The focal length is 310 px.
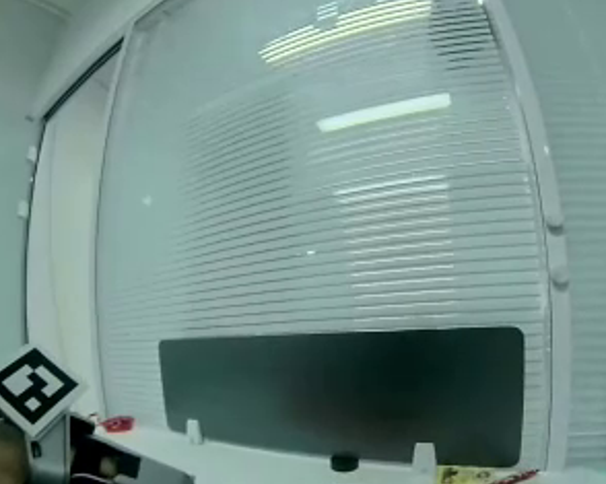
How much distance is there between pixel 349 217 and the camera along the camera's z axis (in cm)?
61.5

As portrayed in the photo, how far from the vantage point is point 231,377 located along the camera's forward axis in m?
0.616

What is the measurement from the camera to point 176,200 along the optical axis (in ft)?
2.827

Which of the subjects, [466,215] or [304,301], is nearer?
[466,215]

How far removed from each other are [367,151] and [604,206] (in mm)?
447

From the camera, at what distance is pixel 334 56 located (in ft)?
2.401

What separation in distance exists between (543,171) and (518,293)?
8.55 inches

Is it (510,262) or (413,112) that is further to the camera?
(413,112)

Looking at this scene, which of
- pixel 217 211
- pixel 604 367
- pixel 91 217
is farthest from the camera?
pixel 91 217

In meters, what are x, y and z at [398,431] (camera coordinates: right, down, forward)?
(0.159, 0.314, 0.440)

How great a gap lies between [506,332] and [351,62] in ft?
2.146

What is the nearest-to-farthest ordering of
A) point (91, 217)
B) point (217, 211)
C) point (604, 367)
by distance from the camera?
point (604, 367), point (217, 211), point (91, 217)

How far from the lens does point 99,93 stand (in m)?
1.526

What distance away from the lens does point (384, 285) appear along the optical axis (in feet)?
1.809

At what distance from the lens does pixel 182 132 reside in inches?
36.15

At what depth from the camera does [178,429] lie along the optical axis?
2.197ft

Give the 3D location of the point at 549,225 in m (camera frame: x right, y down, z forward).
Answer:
(0.398, -0.051, 0.434)

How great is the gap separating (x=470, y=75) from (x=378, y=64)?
19.8 centimetres

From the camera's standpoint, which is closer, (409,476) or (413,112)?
(409,476)

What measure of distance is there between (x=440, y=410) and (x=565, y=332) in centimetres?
24.7

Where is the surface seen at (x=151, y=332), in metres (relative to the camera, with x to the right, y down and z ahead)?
(-0.427, 0.231, 0.814)

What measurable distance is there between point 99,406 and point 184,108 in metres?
0.984

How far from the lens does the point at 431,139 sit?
57.8 centimetres
